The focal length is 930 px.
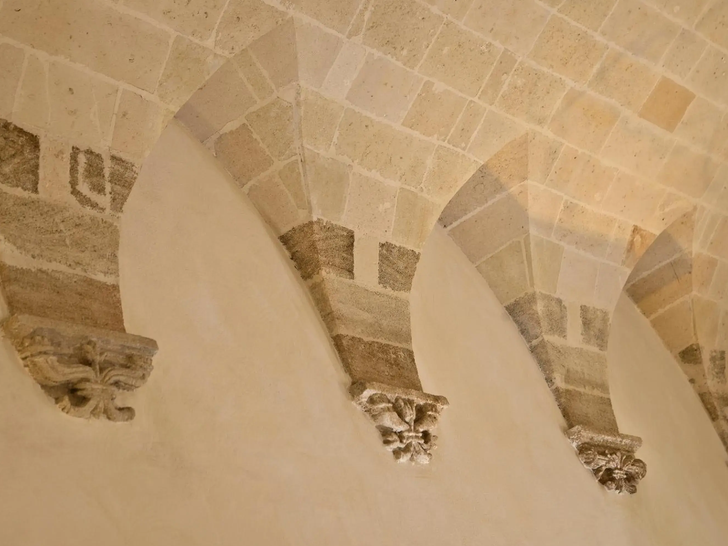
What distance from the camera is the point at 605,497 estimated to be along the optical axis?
13.4ft

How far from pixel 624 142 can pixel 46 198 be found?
275 centimetres

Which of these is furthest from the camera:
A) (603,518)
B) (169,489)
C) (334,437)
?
(603,518)

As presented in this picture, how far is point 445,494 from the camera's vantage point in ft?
11.2

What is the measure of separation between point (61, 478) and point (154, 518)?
28 centimetres

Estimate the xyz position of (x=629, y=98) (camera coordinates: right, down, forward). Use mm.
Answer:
(1233, -809, 4309)

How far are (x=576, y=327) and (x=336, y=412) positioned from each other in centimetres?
167

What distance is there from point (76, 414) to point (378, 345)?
1.31 meters

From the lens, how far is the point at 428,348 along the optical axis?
385 centimetres

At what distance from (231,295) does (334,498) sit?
794 millimetres

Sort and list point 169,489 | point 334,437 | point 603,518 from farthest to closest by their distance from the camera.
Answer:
point 603,518 > point 334,437 > point 169,489

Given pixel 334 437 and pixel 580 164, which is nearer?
pixel 334 437

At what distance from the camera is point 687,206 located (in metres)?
4.84

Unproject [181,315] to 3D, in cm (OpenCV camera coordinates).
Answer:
(-60, 14, 308)

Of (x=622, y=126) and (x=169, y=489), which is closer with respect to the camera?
(x=169, y=489)

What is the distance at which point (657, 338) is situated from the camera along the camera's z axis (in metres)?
5.27

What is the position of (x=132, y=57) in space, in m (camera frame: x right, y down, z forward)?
(-0.79, -0.74, 3.17)

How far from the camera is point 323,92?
11.8 ft

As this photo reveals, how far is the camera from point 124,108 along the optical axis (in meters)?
3.17

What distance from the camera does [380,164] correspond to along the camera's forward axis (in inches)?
150

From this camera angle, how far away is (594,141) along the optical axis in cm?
436

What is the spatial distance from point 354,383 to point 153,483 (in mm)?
937

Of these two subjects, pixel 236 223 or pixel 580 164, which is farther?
pixel 580 164
